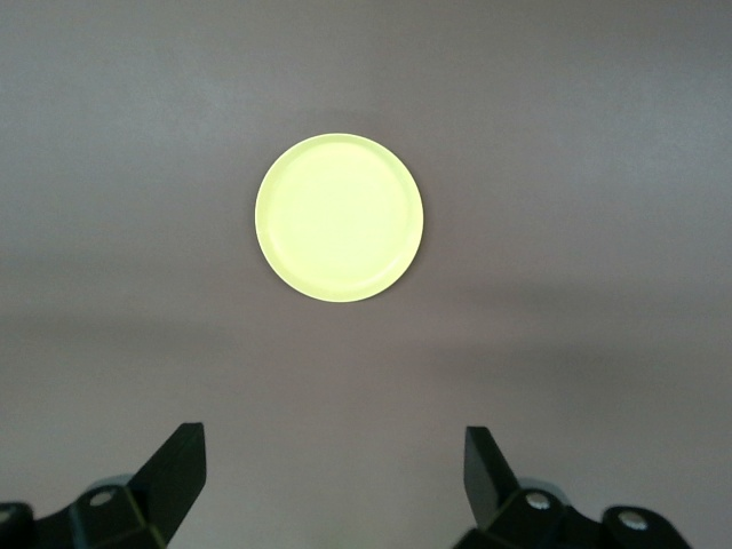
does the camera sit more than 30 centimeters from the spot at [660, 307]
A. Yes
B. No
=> A. Yes
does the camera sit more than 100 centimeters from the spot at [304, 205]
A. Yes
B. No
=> B. No
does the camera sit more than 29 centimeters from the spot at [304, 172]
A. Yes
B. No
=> A. Yes
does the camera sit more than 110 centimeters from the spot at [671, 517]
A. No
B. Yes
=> A. No
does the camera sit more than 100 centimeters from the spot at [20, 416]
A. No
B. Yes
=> A. No
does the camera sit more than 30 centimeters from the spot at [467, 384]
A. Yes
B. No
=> A. Yes
